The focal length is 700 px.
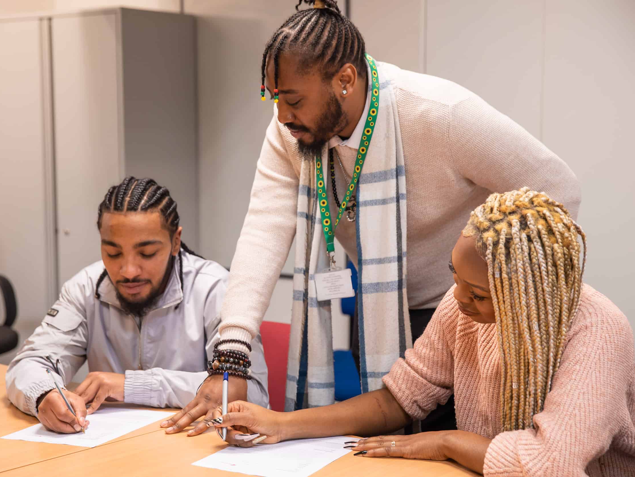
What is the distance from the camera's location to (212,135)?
4.13 m

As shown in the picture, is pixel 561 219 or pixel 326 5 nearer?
pixel 561 219

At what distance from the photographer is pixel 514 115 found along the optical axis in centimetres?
291

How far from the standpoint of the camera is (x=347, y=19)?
167cm

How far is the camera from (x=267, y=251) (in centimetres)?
177

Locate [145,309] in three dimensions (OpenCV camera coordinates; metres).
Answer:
(-0.50, 0.20, 2.01)

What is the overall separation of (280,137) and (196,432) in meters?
0.77

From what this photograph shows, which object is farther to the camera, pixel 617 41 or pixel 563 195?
pixel 617 41

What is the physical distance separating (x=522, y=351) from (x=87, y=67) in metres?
3.36

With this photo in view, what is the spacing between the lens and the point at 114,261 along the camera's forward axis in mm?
1947

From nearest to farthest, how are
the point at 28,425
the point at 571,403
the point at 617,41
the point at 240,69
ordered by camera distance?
1. the point at 571,403
2. the point at 28,425
3. the point at 617,41
4. the point at 240,69

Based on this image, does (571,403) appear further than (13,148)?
No

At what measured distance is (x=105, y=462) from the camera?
4.54 ft

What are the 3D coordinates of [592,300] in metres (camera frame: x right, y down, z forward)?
(0.50, 0.11, 1.27)

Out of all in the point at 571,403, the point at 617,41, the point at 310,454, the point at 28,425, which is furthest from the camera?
the point at 617,41

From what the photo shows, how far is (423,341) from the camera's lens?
1563 millimetres

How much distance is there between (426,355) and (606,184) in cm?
151

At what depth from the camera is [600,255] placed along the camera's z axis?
108 inches

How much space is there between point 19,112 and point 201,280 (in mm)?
2721

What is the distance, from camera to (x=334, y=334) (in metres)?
3.75

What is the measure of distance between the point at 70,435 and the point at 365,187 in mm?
908

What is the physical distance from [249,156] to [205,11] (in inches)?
36.2

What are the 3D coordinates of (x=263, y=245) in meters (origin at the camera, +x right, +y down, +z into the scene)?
(-0.14, 0.02, 1.77)
